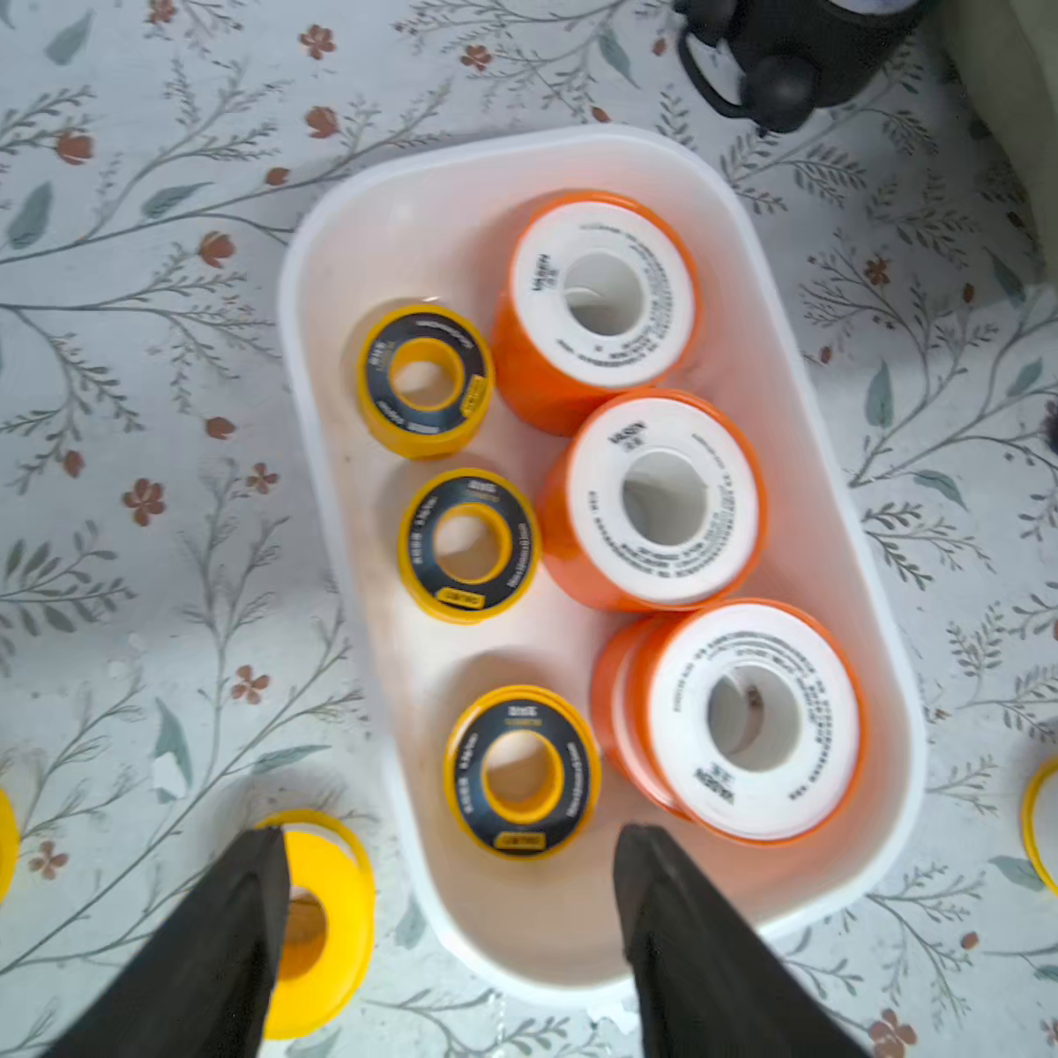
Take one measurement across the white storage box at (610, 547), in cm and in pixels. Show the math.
Physical size ≈ 16.5 cm
Opposite edges: (352, 625), (840, 479)
Size in the image = sqrt((840 - 352)^2 + (625 - 479)^2) = 509 px
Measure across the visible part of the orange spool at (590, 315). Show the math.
Physical size ≈ 7.1 cm
Opposite edges: (502, 296), (691, 338)
Size in the image = sqrt((691 - 502)^2 + (338 - 296)^2) = 194 px
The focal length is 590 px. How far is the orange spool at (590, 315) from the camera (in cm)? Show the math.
Distance from the camera = focal length * physical size / size in the image = 590 * 7.1 / 194 = 21.6 cm
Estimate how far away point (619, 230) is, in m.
0.219
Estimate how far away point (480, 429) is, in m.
0.250
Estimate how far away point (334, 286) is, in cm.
21.5
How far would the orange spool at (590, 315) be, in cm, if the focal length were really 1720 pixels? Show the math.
Distance from the camera = focal length * physical size / size in the image = 1720 * 7.1 / 194 = 62.9 cm
